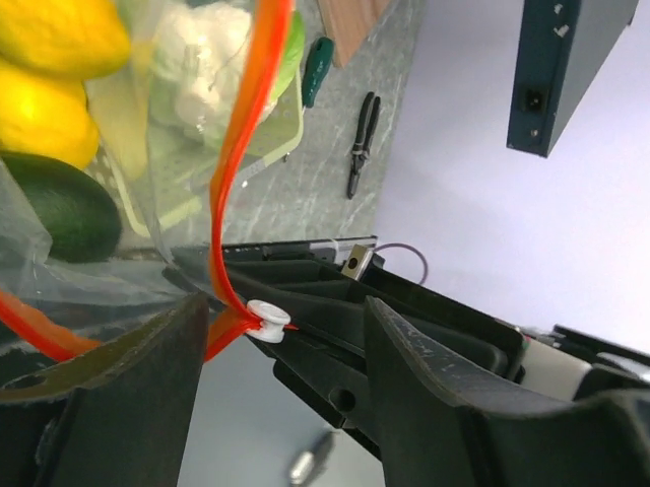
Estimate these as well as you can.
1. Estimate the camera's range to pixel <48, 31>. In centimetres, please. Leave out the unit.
17.0
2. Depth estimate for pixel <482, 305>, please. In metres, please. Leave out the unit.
0.811
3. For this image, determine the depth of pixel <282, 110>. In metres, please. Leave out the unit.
0.423
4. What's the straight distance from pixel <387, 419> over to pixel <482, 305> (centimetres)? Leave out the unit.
76.3
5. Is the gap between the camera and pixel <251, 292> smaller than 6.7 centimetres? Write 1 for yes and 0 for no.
0
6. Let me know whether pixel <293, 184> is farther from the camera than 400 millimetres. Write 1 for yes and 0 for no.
1
